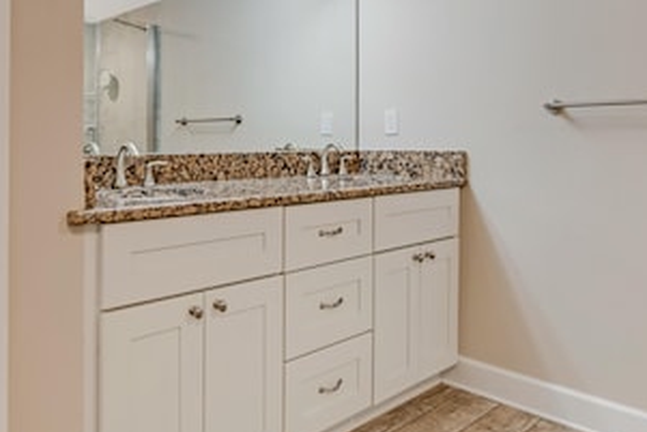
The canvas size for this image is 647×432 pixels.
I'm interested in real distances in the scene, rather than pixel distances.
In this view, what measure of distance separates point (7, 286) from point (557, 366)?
79.3 inches

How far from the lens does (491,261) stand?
2.50 m

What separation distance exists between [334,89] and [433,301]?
1.03 metres

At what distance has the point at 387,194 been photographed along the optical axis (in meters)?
2.10

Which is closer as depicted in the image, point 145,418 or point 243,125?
point 145,418

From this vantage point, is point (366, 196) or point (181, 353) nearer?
point (181, 353)

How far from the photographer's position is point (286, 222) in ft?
5.58

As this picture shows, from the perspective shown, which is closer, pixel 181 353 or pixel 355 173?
pixel 181 353

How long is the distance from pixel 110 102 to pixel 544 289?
1.78 m

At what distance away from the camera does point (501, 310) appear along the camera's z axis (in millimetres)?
2494

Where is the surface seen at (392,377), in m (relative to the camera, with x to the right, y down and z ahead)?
(0.22, 0.57, 2.23)

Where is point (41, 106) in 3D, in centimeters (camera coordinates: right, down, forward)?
(-62, -24, 112)

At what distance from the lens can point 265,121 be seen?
7.88 feet

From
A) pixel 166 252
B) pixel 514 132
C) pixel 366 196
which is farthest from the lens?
pixel 514 132

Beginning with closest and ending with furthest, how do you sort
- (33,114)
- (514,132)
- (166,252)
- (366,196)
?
1. (33,114)
2. (166,252)
3. (366,196)
4. (514,132)

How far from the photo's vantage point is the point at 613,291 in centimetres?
223

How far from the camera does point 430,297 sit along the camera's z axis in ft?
7.86

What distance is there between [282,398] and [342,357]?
0.94ft

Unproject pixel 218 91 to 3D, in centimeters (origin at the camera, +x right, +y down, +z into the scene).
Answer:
(-44, -51, 221)

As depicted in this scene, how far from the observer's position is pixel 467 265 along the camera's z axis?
8.44 ft

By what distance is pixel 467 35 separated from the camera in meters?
2.39

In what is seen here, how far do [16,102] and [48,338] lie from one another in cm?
52

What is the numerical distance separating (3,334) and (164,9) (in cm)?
136
